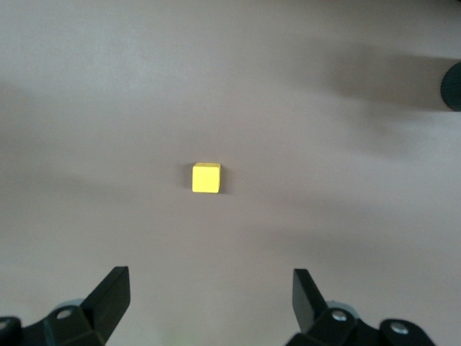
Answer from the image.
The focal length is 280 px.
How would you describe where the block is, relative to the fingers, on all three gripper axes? 1.3 inches left, 0.4 inches up and 14.3 inches forward from the fingertips.
